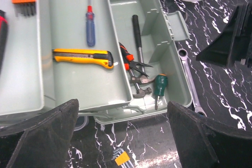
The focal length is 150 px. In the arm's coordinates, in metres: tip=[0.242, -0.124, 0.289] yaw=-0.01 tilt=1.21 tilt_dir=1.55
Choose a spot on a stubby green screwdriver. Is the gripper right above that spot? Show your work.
Stubby green screwdriver: at (160, 84)
Where the gripper would land: (119, 120)
Error right in the picture ≈ 0.110 m
Error up in the picture ≈ 0.104 m
Picture right, in the arm's axes = (cos(yaw), sin(yaw)) = (cos(-0.01), sin(-0.01)) = (1.000, -0.010)
Picture up, in the arm's axes = (-sin(yaw), cos(yaw)) = (0.010, 1.000)
Move = error right * picture right + error up * picture up = 0.110 * (1.000, -0.010) + 0.104 * (0.010, 1.000) = (0.111, 0.103) m
Goal = tip + move = (0.242, -0.124) + (0.111, 0.103) = (0.353, -0.021) m
Distance to move = sqrt(0.111^2 + 0.103^2) = 0.151 m
Lined up (within 0.02 m)? 0.151 >= 0.02, so no
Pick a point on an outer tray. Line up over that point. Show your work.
Outer tray: at (17, 77)
Where the gripper would land: (119, 120)
Error right in the picture ≈ -0.168 m
Error up in the picture ≈ 0.058 m
Picture right, in the arm's axes = (cos(yaw), sin(yaw)) = (cos(-0.01), sin(-0.01)) = (1.000, -0.010)
Picture up, in the arm's axes = (-sin(yaw), cos(yaw)) = (0.010, 1.000)
Move = error right * picture right + error up * picture up = -0.168 * (1.000, -0.010) + 0.058 * (0.010, 1.000) = (-0.167, 0.060) m
Goal = tip + move = (0.242, -0.124) + (-0.167, 0.060) = (0.075, -0.064) m
Distance to move = sqrt((-0.167)^2 + 0.060^2) = 0.177 m
Lined up already (within 0.02 m)? 0.177 >= 0.02, so no
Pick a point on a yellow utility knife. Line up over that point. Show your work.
Yellow utility knife: at (82, 56)
Where the gripper would land: (119, 120)
Error right in the picture ≈ -0.080 m
Error up in the picture ≈ 0.126 m
Picture right, in the arm's axes = (cos(yaw), sin(yaw)) = (cos(-0.01), sin(-0.01)) = (1.000, -0.010)
Picture up, in the arm's axes = (-sin(yaw), cos(yaw)) = (0.010, 1.000)
Move = error right * picture right + error up * picture up = -0.080 * (1.000, -0.010) + 0.126 * (0.010, 1.000) = (-0.079, 0.127) m
Goal = tip + move = (0.242, -0.124) + (-0.079, 0.127) = (0.163, 0.003) m
Distance to move = sqrt((-0.079)^2 + 0.127^2) = 0.150 m
Lined up already (within 0.02 m)? 0.150 >= 0.02, so no
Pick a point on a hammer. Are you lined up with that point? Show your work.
Hammer: at (138, 46)
Where the gripper would land: (119, 120)
Error right in the picture ≈ 0.055 m
Error up in the picture ≈ 0.235 m
Picture right, in the arm's axes = (cos(yaw), sin(yaw)) = (cos(-0.01), sin(-0.01)) = (1.000, -0.010)
Picture up, in the arm's axes = (-sin(yaw), cos(yaw)) = (0.010, 1.000)
Move = error right * picture right + error up * picture up = 0.055 * (1.000, -0.010) + 0.235 * (0.010, 1.000) = (0.057, 0.234) m
Goal = tip + move = (0.242, -0.124) + (0.057, 0.234) = (0.299, 0.110) m
Distance to move = sqrt(0.057^2 + 0.234^2) = 0.241 m
Lined up (within 0.02 m)? 0.241 >= 0.02, so no
